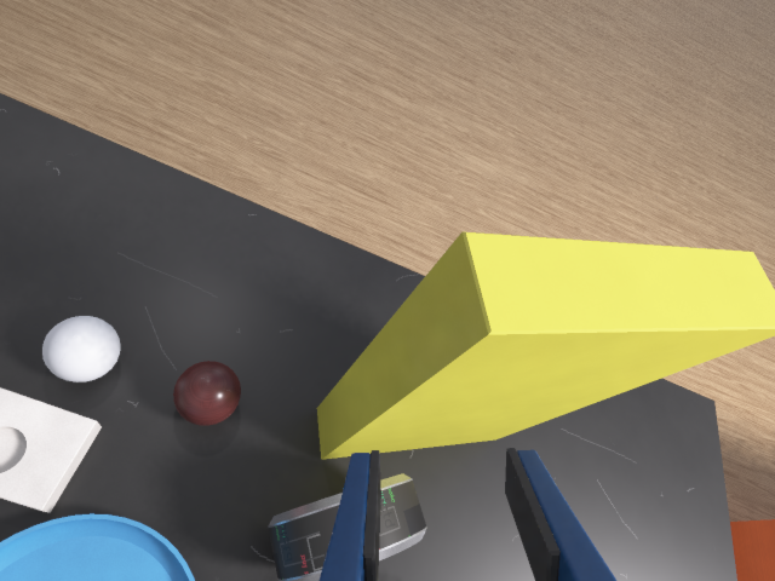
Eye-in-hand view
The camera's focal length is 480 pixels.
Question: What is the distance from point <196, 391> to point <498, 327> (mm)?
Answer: about 210mm

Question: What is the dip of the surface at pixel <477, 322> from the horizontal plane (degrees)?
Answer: about 90 degrees

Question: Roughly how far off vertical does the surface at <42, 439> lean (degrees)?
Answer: about 90 degrees

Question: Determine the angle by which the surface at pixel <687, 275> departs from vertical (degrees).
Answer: about 90 degrees

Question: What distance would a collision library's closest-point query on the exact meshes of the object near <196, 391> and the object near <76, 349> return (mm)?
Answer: about 38mm

